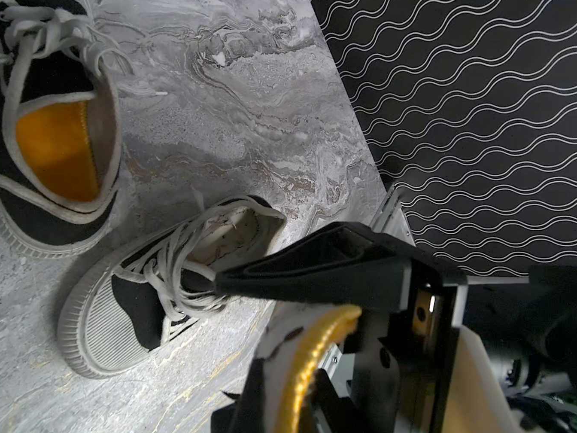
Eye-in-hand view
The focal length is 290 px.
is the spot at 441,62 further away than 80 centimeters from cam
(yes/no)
no

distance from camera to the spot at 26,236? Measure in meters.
0.201 meters

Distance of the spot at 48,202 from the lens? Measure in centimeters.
19.1 centimeters

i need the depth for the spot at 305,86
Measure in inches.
20.5 inches

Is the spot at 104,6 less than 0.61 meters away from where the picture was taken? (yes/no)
yes

